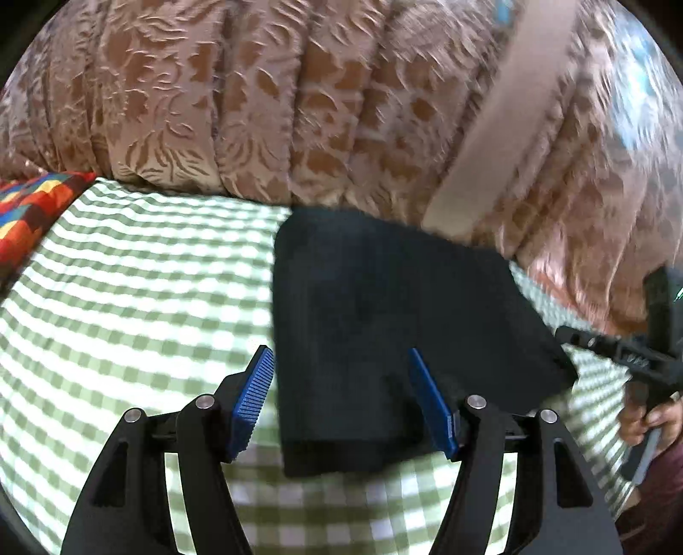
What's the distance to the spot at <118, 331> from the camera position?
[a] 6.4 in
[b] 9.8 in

[a] 6.4 in

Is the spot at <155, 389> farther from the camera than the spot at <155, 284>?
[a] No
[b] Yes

[a] No

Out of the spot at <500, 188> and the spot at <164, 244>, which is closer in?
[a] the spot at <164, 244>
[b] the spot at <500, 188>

[a] the spot at <164, 244>

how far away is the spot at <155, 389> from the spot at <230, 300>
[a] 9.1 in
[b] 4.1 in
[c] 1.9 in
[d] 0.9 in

[b] 4.1 in

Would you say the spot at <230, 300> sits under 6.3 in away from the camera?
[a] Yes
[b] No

[b] No

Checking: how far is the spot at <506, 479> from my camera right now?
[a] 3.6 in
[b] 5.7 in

[b] 5.7 in

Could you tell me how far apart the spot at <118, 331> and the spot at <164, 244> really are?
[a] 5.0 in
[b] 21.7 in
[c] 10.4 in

[a] 5.0 in

